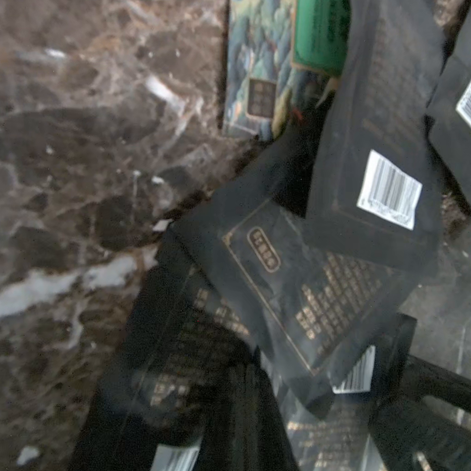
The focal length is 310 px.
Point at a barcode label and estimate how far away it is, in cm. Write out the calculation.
Position in the image: (390, 193)
Edges: (380, 217), (400, 169)
Size in the image = sqrt((400 - 380)^2 + (217 - 169)^2) = 52 px
Physical size: about 1.6 cm
Depth = focal length * physical size / size in the image = 310 * 1.6 / 52 = 9.5 cm
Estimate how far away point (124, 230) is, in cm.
7.9
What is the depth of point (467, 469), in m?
0.081
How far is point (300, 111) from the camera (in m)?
0.092
